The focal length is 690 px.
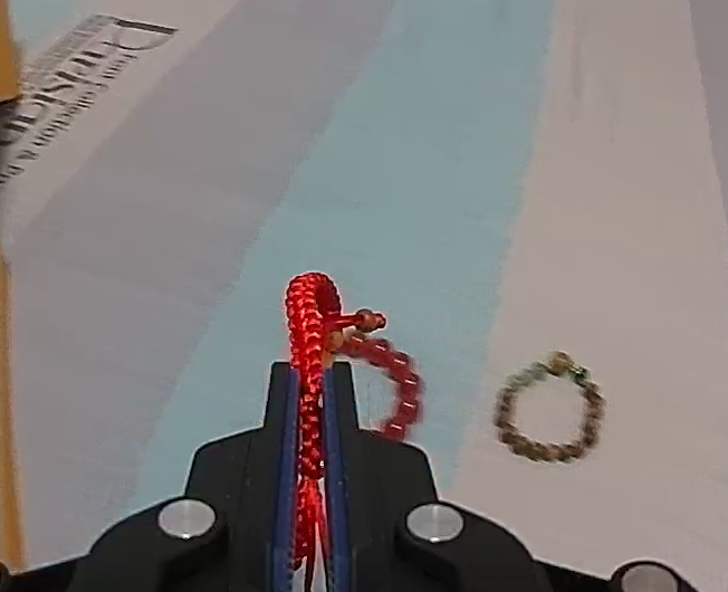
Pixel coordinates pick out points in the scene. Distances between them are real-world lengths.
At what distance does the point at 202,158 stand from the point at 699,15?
20.74 inches

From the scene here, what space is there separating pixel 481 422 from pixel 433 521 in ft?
0.904

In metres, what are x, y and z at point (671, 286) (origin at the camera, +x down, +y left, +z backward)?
(-0.002, -0.192, -0.401)

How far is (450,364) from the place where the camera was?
0.365 m

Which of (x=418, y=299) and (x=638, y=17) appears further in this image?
(x=638, y=17)

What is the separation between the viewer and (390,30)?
57.3 cm

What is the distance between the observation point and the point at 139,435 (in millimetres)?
335

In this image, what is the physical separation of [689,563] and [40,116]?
1.761ft

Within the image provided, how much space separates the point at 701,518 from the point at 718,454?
0.129ft

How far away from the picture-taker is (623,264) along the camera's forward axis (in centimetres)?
41.2

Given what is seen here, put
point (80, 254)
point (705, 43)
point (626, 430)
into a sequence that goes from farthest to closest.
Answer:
point (705, 43), point (80, 254), point (626, 430)

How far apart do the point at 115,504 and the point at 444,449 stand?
16.4 centimetres

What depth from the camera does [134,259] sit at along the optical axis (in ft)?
1.323

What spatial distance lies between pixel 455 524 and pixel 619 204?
0.415m

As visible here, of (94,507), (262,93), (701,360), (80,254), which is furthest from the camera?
(262,93)

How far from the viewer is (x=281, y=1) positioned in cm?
60.3

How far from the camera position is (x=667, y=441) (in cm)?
33.5

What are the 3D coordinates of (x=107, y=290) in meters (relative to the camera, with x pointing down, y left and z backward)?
(-0.001, 0.151, -0.388)

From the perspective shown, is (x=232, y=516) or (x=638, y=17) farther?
(x=638, y=17)

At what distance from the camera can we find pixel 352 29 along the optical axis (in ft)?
1.880

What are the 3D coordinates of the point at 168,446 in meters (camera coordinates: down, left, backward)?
(0.077, 0.097, -0.333)

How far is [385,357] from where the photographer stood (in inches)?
14.29

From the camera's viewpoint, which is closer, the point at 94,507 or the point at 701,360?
the point at 94,507
